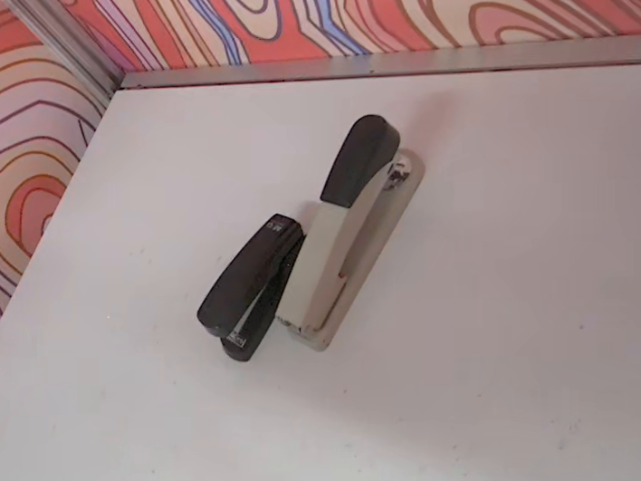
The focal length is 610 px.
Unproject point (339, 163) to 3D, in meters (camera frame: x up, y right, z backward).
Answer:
(0.049, 0.008, -0.438)

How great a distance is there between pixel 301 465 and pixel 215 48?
424mm

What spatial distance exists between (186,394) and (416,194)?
224 mm

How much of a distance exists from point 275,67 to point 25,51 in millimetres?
304

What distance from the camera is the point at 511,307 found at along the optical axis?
1.336 ft

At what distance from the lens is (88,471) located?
0.47 m

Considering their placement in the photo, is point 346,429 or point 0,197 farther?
point 0,197

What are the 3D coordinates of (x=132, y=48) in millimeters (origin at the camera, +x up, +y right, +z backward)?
(218, -230, -712)

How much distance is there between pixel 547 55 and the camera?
0.50m

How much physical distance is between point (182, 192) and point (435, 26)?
25.5 centimetres

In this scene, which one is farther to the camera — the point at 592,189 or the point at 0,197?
the point at 0,197

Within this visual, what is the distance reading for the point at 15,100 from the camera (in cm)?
66.4

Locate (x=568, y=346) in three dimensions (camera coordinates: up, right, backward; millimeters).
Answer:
(-56, 131, -385)

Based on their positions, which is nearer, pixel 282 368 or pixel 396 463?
pixel 396 463

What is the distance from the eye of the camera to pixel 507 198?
44.4 centimetres

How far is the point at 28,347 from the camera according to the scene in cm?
58.0

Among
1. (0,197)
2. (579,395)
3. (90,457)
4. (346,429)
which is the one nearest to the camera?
(579,395)

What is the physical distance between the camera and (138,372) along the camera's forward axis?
501 mm

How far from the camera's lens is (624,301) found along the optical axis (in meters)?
0.39

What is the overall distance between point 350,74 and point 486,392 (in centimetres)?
30.2

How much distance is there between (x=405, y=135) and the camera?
50.4 centimetres

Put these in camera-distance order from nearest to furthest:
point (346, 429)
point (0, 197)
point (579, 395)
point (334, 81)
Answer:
point (579, 395), point (346, 429), point (334, 81), point (0, 197)

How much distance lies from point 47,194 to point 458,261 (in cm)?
51.8
